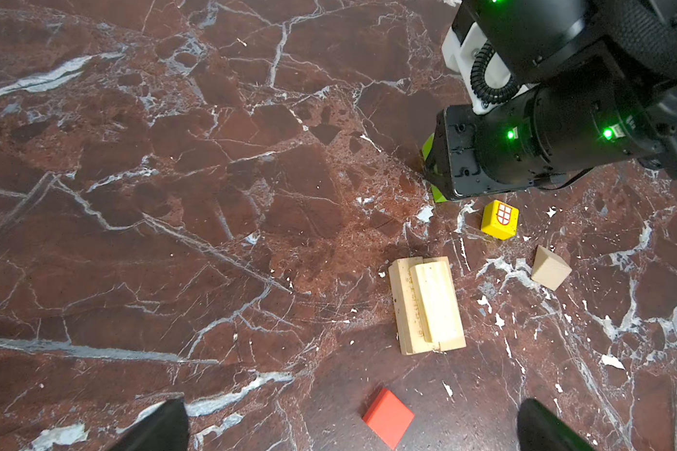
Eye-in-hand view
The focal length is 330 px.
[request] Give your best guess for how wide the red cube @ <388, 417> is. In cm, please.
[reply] approx. 3.5 cm
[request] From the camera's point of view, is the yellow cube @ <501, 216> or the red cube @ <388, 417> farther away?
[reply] the yellow cube
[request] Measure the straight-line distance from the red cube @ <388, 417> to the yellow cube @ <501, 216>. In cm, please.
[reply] approx. 21.3 cm
